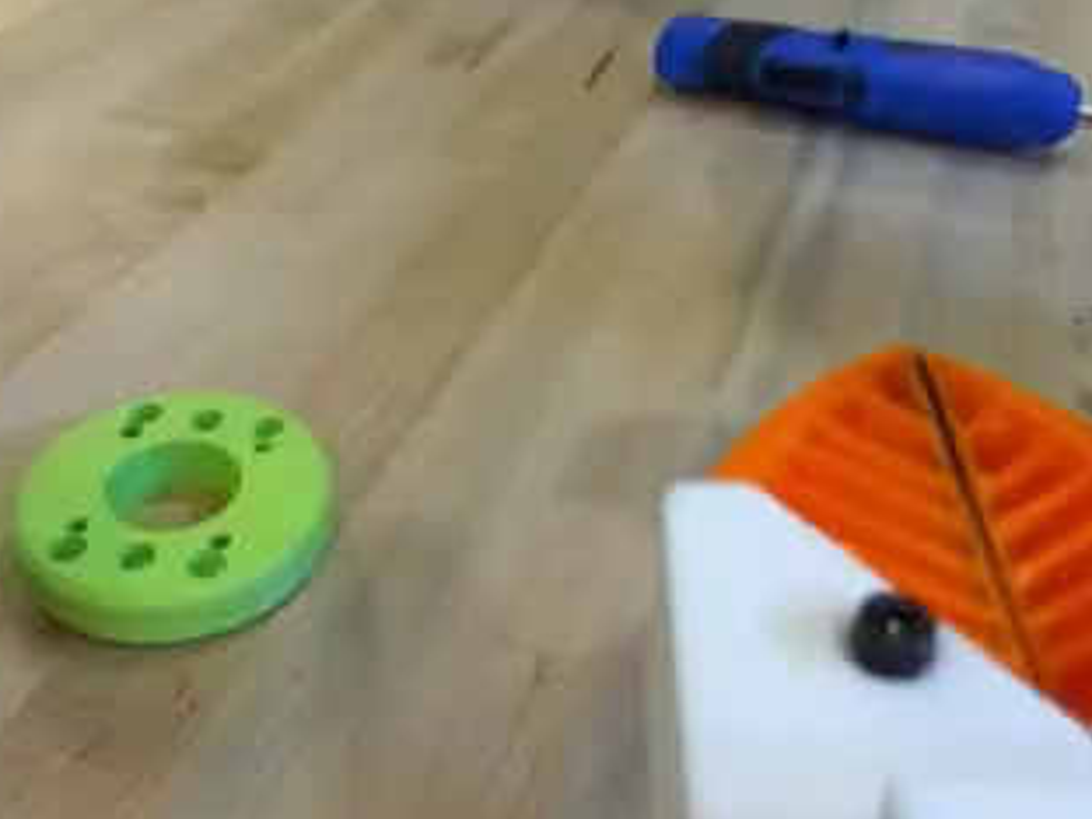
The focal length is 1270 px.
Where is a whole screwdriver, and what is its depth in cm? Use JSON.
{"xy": [862, 82], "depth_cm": 60.6}
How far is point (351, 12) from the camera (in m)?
0.70
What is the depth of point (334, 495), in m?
0.40
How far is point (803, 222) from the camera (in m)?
0.56
